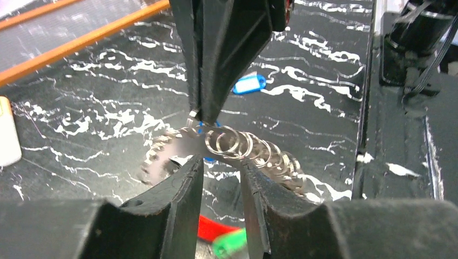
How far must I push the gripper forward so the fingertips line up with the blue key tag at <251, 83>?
Estimated 6.7 in.

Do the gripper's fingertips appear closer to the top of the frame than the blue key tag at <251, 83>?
No.

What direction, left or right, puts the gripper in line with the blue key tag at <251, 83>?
For the blue key tag at <251, 83>, it's right.

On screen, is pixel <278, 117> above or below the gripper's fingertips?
In the photo, pixel <278, 117> is above the gripper's fingertips.

